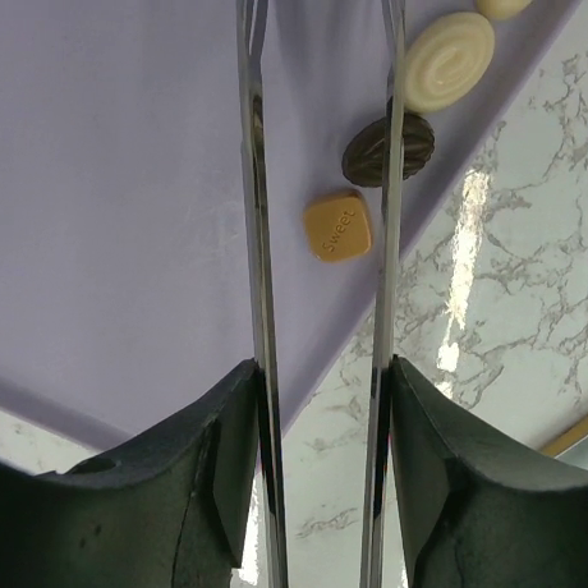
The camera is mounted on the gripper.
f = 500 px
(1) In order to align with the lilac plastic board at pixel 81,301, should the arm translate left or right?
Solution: Left
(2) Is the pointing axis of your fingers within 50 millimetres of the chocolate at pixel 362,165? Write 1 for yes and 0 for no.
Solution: 1
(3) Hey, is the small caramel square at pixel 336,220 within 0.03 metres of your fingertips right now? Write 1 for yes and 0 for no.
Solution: 0
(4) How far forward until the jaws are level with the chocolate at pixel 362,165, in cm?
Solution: Approx. 7.8 centimetres
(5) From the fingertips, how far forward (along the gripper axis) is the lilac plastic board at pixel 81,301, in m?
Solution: Approx. 0.064 metres
